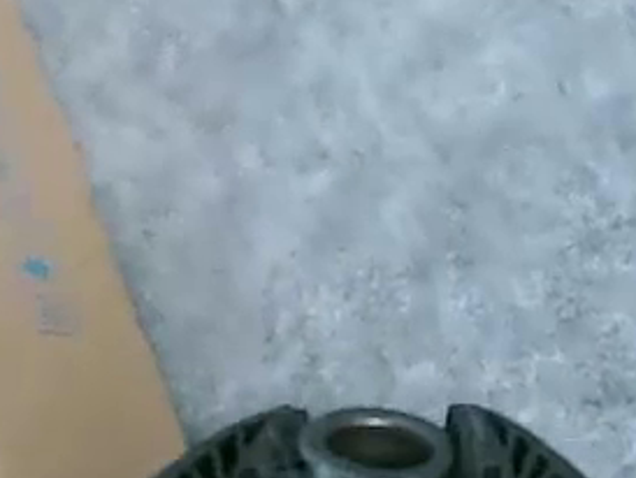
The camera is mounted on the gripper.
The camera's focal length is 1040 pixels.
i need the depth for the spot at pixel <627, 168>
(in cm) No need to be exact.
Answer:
18 centimetres
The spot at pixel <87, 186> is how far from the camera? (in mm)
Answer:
228 millimetres
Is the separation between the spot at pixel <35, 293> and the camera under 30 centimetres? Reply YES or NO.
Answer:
YES
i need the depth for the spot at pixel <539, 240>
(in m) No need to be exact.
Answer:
0.18 metres
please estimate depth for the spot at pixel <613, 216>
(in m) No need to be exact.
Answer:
0.18 metres
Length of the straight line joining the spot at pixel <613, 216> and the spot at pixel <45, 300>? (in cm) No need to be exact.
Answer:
10 centimetres
